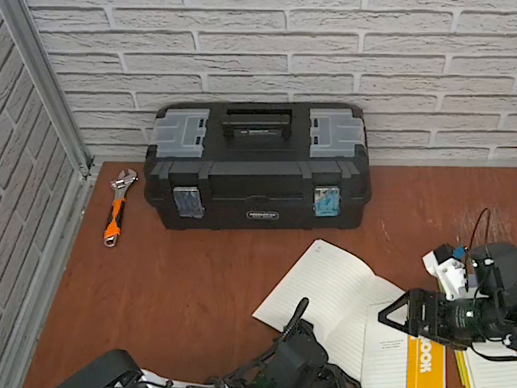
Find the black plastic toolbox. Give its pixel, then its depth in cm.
(209, 165), 98.0 cm
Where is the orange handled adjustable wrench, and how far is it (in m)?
(114, 222), 1.109 m
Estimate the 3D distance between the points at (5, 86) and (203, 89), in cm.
34.9
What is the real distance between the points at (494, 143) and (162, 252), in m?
0.75
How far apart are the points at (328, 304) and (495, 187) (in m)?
0.47
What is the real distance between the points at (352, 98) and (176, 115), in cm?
35.2
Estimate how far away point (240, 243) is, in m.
1.09
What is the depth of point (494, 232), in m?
1.11
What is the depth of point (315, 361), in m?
0.71
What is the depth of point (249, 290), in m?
1.03
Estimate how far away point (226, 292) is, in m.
1.03
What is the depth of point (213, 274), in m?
1.05
